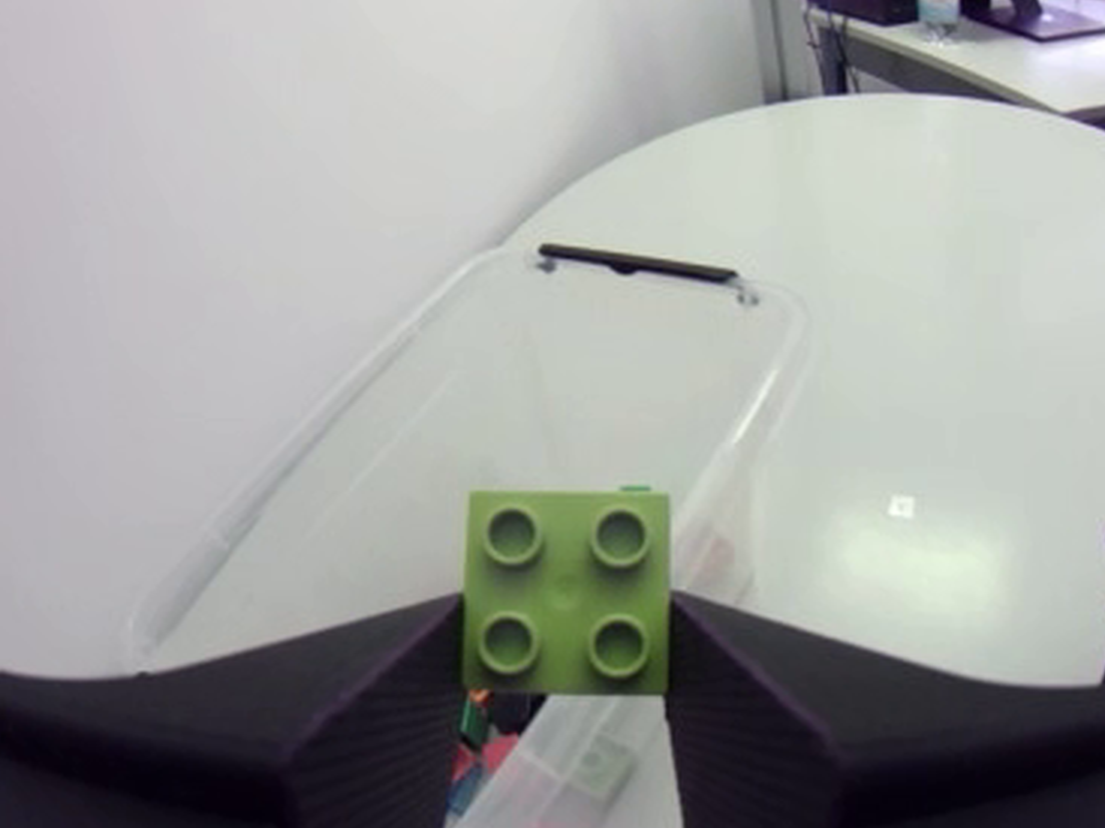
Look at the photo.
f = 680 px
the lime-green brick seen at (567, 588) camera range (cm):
10.0
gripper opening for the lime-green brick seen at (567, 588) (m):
0.031
